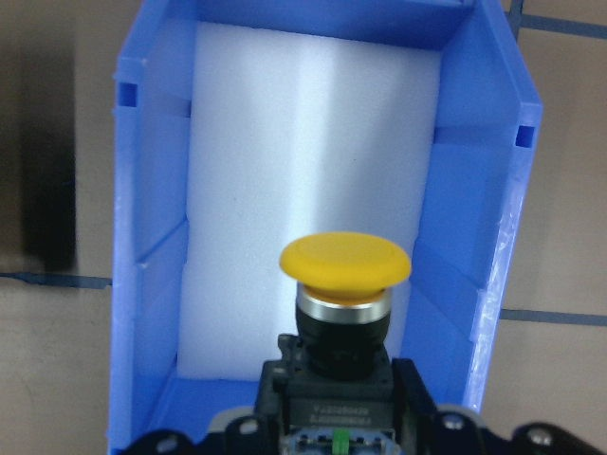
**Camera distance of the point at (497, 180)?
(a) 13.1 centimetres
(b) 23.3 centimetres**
(b)

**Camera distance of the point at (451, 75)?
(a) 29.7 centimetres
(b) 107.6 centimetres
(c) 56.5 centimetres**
(a)

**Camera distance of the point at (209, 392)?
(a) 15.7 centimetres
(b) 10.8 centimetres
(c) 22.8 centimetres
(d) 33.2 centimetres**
(d)

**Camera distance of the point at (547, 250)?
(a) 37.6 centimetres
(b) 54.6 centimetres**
(a)

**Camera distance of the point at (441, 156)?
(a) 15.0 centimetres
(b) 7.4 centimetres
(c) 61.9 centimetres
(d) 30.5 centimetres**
(d)

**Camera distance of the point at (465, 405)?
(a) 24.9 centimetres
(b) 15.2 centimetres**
(a)

